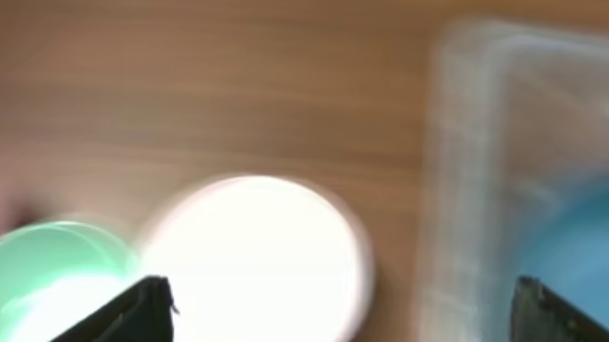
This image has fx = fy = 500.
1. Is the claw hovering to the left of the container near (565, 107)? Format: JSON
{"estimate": true}
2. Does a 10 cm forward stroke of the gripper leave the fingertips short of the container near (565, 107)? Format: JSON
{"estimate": true}
